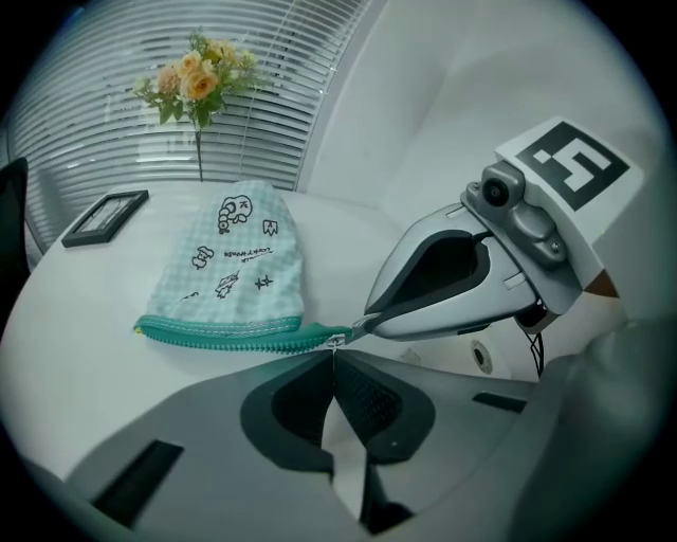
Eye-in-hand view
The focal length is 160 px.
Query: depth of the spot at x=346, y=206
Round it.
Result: approx. 46 cm
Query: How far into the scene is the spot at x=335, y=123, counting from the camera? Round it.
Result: approx. 31 cm
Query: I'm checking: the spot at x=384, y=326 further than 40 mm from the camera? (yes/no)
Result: yes
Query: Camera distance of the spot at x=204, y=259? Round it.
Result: approx. 13 cm
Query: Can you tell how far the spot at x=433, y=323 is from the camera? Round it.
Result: approx. 8 cm
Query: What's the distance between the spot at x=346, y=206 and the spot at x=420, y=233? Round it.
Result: approx. 40 cm
